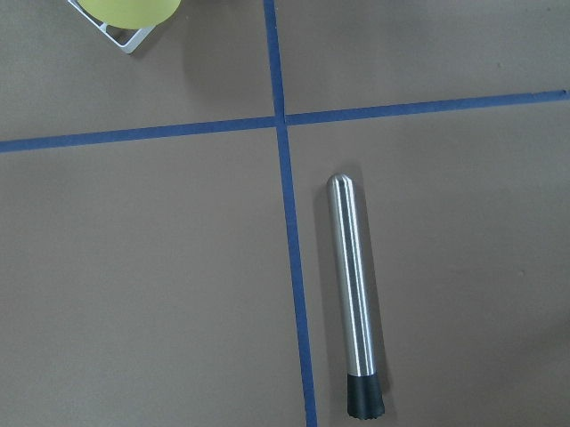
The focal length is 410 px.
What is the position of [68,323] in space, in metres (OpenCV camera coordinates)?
(-0.192, 0.095, 0.365)

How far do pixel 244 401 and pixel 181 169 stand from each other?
215 mm

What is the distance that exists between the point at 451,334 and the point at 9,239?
0.404 meters

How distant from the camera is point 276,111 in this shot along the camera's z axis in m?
0.373

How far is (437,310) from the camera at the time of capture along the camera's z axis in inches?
14.82

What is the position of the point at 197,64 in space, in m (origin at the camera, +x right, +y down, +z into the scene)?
(-0.079, -0.136, 0.371)

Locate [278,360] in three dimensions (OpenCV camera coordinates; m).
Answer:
(-0.006, 0.130, 0.371)

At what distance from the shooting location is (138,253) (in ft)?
1.207

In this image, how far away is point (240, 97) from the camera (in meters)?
0.372

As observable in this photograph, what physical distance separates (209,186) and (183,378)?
0.173m

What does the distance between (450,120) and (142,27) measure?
0.886 ft

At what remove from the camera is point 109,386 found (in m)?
0.366

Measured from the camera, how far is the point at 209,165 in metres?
0.371

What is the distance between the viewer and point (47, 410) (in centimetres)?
36.3

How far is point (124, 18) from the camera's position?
0.928 ft

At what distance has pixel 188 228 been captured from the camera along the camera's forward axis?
37.0 centimetres

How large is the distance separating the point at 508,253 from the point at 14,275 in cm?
44.3

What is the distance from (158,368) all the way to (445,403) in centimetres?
26.1
